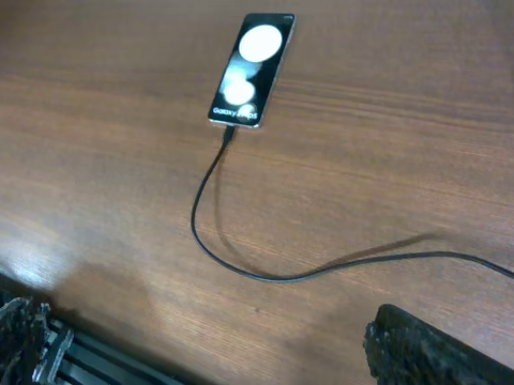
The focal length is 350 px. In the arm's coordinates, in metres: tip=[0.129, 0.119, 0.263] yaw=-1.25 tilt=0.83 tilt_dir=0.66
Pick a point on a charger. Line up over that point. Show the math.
Charger: pixel (228, 136)
Spot straight below the gripper: (308, 316)
Error right in the image ≈ -0.077 m
Error up in the image ≈ 0.211 m
Image right, in the arm's axes = (cos(yaw), sin(yaw)) = (cos(-1.25), sin(-1.25)) = (0.315, -0.949)
Image up, in the arm's axes = (-sin(yaw), cos(yaw)) = (0.949, 0.315)
Move = error right × image right + error up × image up = -0.077 × (0.315, -0.949) + 0.211 × (0.949, 0.315) = (0.176, 0.140) m
Goal = tip + move = (0.129, 0.119) + (0.176, 0.140) = (0.305, 0.259) m
Length of the move = √(0.176² + 0.140²) = 0.225 m
Lined up before moving (within 0.02 m)? 0.225 ≥ 0.02, so no
